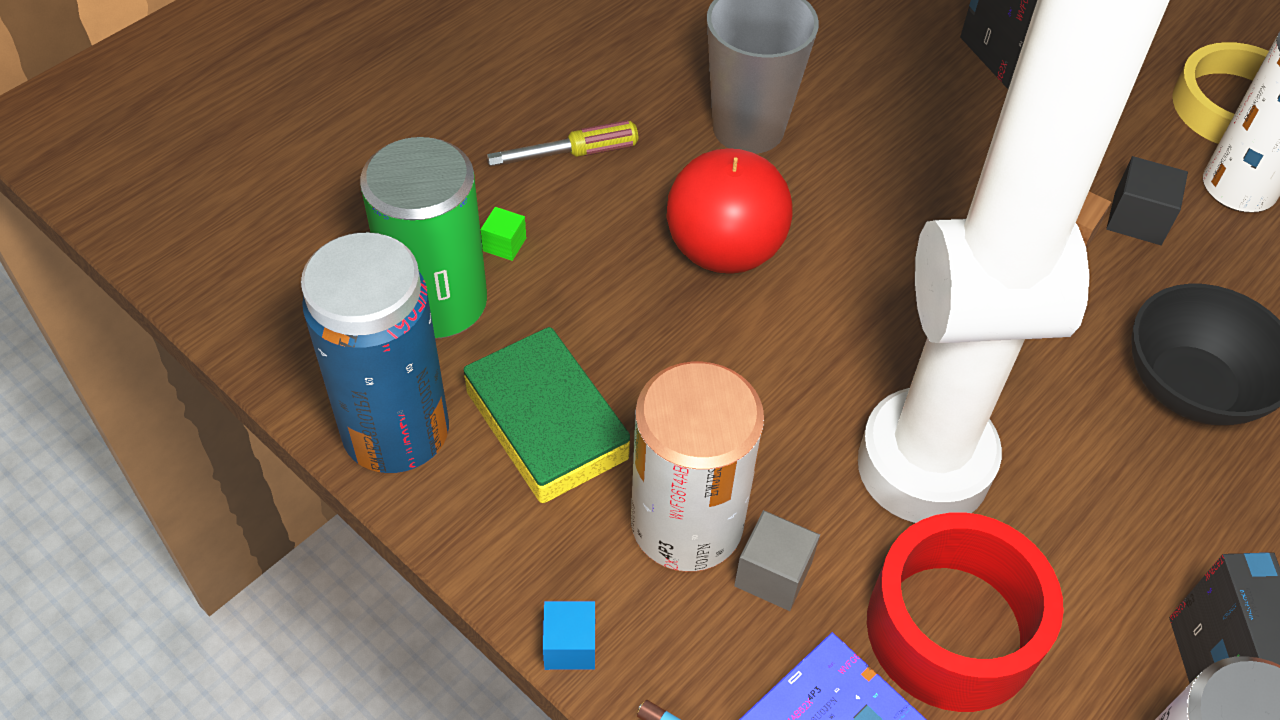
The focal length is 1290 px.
Operator: how far is it the block located at column 1147, row 200 to the spot at column 1078, row 110
Use cm.
Robot: about 38.8 centimeters
Operator: Of the two, the jar located at column 376, row 350 and the cup located at column 753, row 79, which one is farther back?
Robot: the cup
Operator: Tell me the distance from the viewpoint to the block located at column 1147, row 200. Use cm.
Robot: about 87.1 centimeters
Operator: Which is more close to camera, the spot at column 290, row 198 or the cube located at column 569, row 636?
Robot: the cube located at column 569, row 636
Operator: Find the distance between the spot at column 724, row 138 and the camera. Use cm.
Robot: about 93.7 centimeters
Operator: I need the actual distance from the cube located at column 569, row 636 to the jar located at column 376, row 350, not the on-screen one. Use cm.
Robot: about 18.2 centimeters
Operator: Find the distance between the cup located at column 753, row 79 and the spot at column 1051, row 634. Use cm.
Robot: about 41.1 centimeters
Operator: What depth would a depth sensor at the camera report for the spot at column 422, row 353, in cm?
Robot: about 69.9 centimeters
